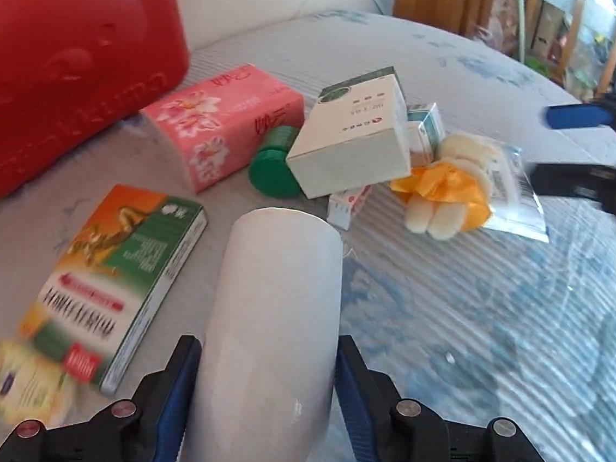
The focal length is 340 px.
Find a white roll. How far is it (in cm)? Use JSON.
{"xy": [251, 460], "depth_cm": 7.6}
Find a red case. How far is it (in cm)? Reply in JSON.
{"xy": [29, 57], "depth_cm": 19.6}
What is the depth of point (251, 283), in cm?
10.2
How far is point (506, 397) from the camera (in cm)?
15.9
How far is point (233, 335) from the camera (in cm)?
9.4
